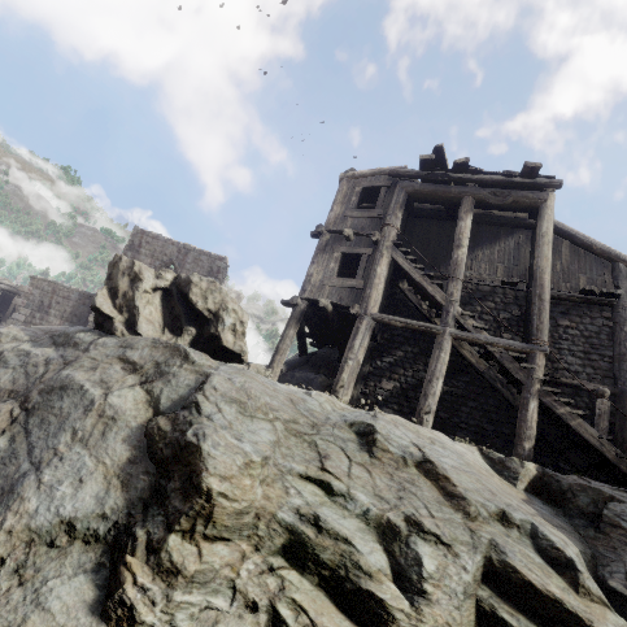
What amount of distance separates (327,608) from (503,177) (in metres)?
12.9

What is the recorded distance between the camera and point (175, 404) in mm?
7229

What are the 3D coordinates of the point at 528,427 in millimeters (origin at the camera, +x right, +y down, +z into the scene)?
(5277, 2805, 10771)

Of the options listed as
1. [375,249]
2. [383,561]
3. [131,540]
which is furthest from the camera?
[375,249]

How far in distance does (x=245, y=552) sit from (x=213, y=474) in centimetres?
117

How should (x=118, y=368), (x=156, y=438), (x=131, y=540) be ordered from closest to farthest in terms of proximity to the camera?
(x=131, y=540) < (x=156, y=438) < (x=118, y=368)

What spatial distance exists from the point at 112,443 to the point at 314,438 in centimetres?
339

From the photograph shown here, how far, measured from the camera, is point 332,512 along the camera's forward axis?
613 cm

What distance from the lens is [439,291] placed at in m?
12.8

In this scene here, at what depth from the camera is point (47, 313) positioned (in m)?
23.5

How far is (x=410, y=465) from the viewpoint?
24.5 feet

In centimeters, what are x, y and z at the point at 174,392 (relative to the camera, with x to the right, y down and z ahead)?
(-253, 143, 739)

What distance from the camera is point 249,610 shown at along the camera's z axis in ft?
17.3

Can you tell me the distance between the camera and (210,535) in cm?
543

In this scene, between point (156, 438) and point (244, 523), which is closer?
point (244, 523)

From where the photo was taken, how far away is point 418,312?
15024 mm

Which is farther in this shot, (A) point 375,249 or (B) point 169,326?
(A) point 375,249

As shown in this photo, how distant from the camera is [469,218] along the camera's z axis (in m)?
13.6

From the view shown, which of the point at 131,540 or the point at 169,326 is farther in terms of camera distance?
the point at 169,326

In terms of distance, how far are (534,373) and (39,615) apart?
36.8ft

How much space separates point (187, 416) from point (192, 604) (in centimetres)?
243

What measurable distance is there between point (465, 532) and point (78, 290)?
24735 millimetres

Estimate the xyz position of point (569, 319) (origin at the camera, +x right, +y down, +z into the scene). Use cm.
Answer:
(808, 18, 1387)
